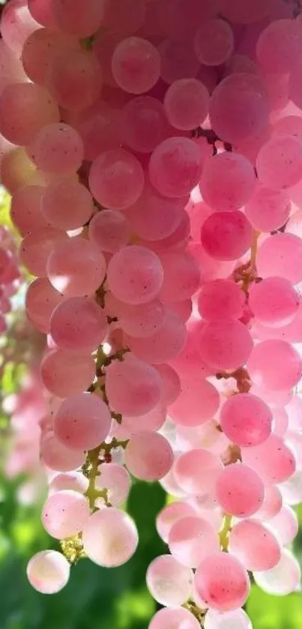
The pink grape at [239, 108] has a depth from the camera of 329 mm.
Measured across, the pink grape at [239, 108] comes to 19 mm.
